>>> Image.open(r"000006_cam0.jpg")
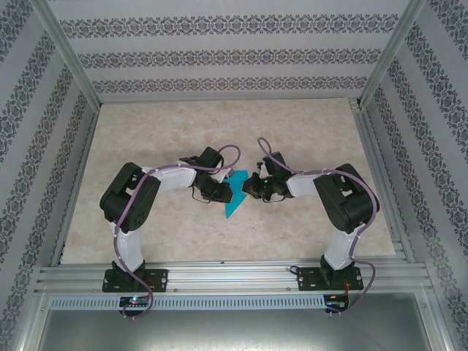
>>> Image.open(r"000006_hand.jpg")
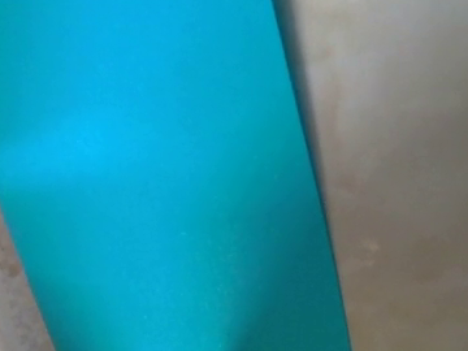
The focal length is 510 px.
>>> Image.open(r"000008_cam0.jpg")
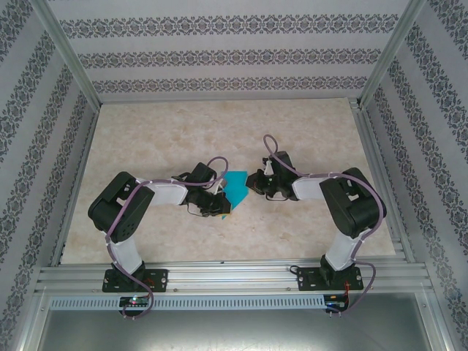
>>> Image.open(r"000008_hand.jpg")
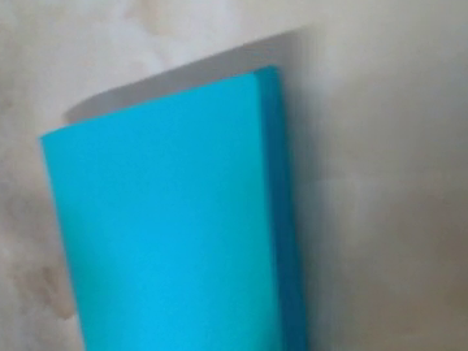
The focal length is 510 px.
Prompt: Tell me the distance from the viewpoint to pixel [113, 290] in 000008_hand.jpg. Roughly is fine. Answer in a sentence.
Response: It's roughly 6 inches from the lens.

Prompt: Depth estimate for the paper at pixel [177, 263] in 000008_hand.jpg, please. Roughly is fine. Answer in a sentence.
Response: It's 5 inches away.

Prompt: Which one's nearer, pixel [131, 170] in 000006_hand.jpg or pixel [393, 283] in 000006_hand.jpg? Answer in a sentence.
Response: The closer one is pixel [393, 283] in 000006_hand.jpg.

